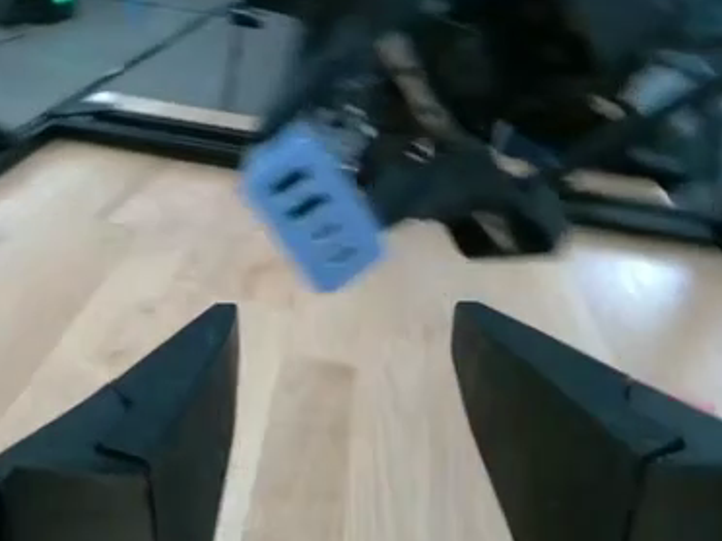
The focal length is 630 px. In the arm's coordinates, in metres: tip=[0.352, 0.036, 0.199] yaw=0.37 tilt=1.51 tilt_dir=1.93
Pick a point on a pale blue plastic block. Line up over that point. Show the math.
Pale blue plastic block: pixel (299, 189)
Spot straight below the gripper: below the picture
Error right in the picture ≈ -0.006 m
Error up in the picture ≈ 0.082 m
Picture right, in the arm's axes = (cos(yaw), sin(yaw)) = (cos(0.37), sin(0.37)) = (0.932, 0.362)
Picture up, in the arm's axes = (-sin(yaw), cos(yaw)) = (-0.362, 0.932)
Move = error right · picture right + error up · picture up = -0.006 · (0.932, 0.362) + 0.082 · (-0.362, 0.932) = (-0.035, 0.074) m
Goal = tip + move = (0.352, 0.036) + (-0.035, 0.074) = (0.317, 0.110) m
Length of the move = √((-0.035)² + 0.074²) = 0.082 m
Lined up to begin with (within 0.02 m)? 0.082 ≥ 0.02, so no
